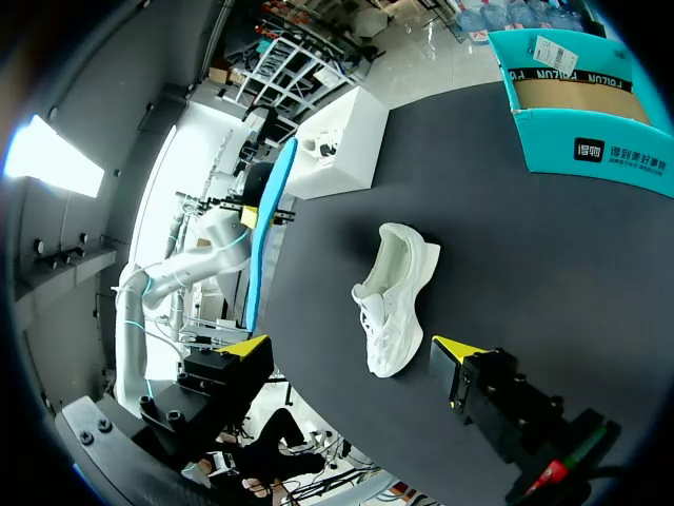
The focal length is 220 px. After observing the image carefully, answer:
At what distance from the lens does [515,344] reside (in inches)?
10.27

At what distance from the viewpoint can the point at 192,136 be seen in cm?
319.6

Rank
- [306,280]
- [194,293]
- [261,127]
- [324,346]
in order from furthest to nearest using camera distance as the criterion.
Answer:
[194,293] > [261,127] > [306,280] > [324,346]

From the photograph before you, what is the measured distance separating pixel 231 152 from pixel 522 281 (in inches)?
199.24

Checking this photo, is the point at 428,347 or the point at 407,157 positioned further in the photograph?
the point at 407,157

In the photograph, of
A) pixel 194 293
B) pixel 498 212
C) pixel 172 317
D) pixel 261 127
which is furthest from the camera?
pixel 194 293

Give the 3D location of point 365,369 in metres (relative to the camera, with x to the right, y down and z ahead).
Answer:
(0.033, 0.255, 0.468)

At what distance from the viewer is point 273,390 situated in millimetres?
2306

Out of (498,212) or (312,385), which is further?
(312,385)

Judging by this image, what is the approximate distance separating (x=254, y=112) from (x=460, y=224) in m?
3.706

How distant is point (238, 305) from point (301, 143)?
3.517 feet

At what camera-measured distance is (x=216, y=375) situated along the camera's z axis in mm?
64

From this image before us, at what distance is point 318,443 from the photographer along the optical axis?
55.80 inches

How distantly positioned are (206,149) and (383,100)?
3746mm

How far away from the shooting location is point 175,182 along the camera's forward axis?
322.2cm

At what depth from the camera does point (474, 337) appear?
1.041 ft

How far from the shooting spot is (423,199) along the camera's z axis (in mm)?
456

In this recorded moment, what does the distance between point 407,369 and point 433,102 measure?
68.0 cm

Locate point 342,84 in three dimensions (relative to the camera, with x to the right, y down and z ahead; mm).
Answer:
(-153, -2923, 2858)

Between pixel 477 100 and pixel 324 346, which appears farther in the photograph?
pixel 324 346

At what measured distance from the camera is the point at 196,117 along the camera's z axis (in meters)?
3.121

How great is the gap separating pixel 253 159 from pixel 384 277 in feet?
12.507

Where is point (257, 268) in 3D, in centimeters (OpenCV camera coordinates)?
(-11.4, 1.1, 25.1)
